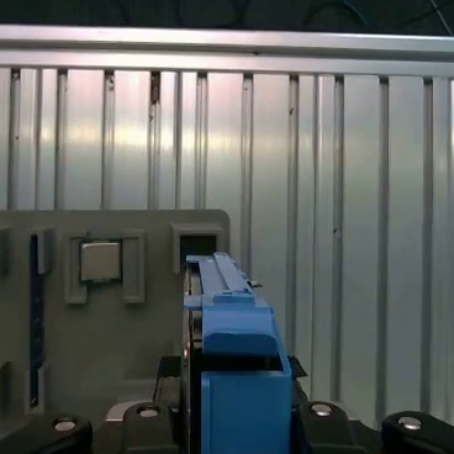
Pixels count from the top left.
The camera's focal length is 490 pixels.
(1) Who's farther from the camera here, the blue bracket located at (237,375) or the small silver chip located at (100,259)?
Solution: the small silver chip
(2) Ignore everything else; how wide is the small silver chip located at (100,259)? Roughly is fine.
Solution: 3 centimetres
